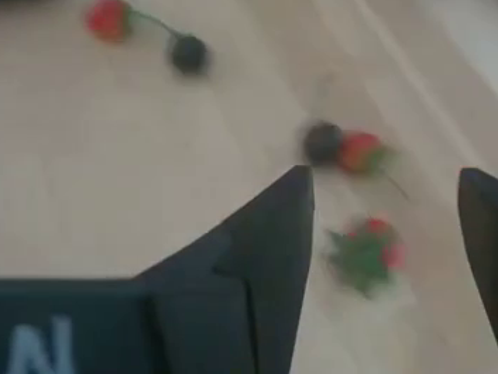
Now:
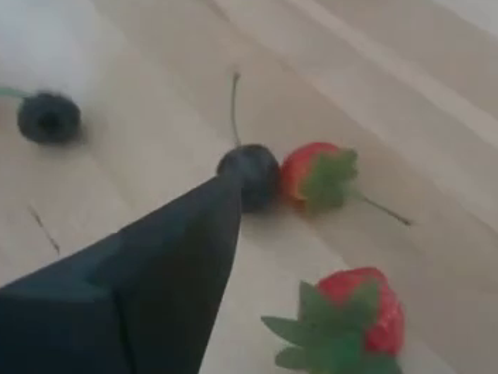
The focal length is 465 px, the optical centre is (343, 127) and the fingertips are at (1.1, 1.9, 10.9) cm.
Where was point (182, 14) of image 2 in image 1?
out of view
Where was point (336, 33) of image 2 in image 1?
[389, 50]
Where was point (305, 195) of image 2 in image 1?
[354, 167]
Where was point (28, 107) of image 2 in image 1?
[181, 45]
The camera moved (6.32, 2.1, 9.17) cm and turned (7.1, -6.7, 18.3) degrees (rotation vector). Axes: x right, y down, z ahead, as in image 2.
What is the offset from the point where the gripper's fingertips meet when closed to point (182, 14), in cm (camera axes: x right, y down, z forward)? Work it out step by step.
Same point in image 1: out of view, so can't triangulate
Estimated depth: about 25.9 cm
Right of the camera = (x - centre x) * depth / focal length = (182 - 343) * 25.9 / 465 = -9.0 cm
Down from the camera = (y - centre y) * depth / focal length = (14 - 127) * 25.9 / 465 = -6.3 cm
Offset = (right, down, depth) - fingertips = (-9.0, -6.3, 25.9) - (1.1, 1.9, 10.9) = (-10.1, -8.2, 15.0) cm
Between the fingers? no
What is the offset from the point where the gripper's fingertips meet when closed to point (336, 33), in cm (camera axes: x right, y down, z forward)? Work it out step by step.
Same point in image 1: (389, 50)
Lens distortion: small
Corrected for the turn = (389, 50) rotated by (-7.1, 6.7, -18.3) degrees = (425, 88)
Parallax in x = 425 - 336 = 89 px
Pixels from centre = 425 - 343 = 82 px
Depth = (focal length * move right - pixels from centre * move ahead) / parallax = (465 * 6.32 - 82 * 9.17) / 89 = (2938.8 - 751.94) / 89 = 2186.86 / 89 = 24.6 cm
Right of the camera = (x - centre x) * depth / focal length = (336 - 343) * 24.6 / 465 = -0.4 cm
Down from the camera = (y - centre y) * depth / focal length = (33 - 127) * 24.6 / 465 = -5.0 cm
Offset = (right, down, depth) - fingertips = (-0.4, -5.0, 24.6) - (1.1, 1.9, 10.9) = (-1.5, -6.9, 13.7) cm
Between the fingers? no
